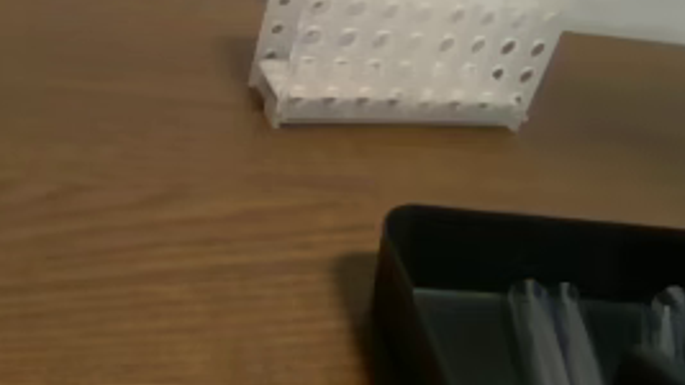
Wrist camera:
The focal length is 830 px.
Between the tray near (x=442, y=373) and the spot at pixel (x=121, y=8), the one that lies farther from the camera is the spot at pixel (x=121, y=8).
In this image, the depth of the rack near (x=404, y=42) is roughly 19.7 in.
In camera coordinates, the spot at pixel (x=139, y=44) has a depth of 21.0 in.
